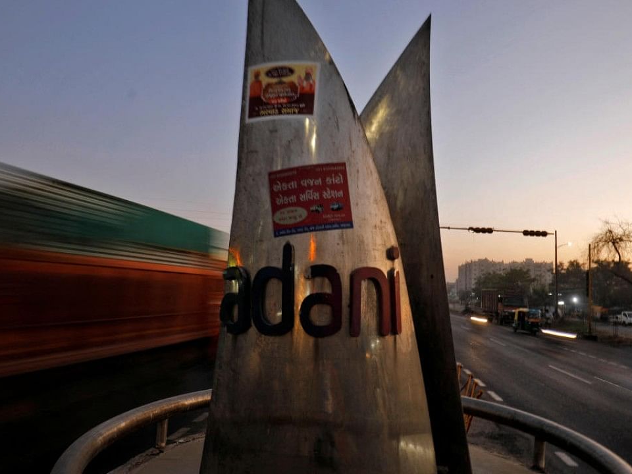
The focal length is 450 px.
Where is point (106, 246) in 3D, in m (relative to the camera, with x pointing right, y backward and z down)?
(-5.17, -11.25, 0.23)

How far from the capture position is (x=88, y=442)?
106 inches

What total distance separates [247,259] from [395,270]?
881 millimetres

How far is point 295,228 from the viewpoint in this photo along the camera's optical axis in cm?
254

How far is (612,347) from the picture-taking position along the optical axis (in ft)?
78.7

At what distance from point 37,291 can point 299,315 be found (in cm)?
882

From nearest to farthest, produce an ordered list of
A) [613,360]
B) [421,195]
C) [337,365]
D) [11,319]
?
1. [337,365]
2. [421,195]
3. [11,319]
4. [613,360]

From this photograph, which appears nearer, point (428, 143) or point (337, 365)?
point (337, 365)

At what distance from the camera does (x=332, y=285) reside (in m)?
2.47

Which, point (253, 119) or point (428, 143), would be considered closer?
point (253, 119)

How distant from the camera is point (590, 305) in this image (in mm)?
29152

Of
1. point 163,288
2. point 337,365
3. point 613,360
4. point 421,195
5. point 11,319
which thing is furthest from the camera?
point 613,360

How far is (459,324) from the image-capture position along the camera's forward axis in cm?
3832

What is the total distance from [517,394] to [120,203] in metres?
11.2

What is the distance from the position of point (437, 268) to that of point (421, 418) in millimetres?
1034

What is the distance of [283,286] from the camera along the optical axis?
249 cm

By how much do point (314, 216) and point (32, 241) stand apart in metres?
8.86

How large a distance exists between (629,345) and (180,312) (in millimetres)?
25466

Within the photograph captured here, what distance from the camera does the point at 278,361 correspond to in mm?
2456

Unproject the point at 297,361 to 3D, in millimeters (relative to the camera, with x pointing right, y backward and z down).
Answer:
(-96, -2440, 677)

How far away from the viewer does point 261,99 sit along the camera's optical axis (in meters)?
2.71

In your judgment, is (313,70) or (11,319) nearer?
(313,70)

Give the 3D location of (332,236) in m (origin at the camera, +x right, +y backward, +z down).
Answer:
(0.09, -2.53, 0.00)
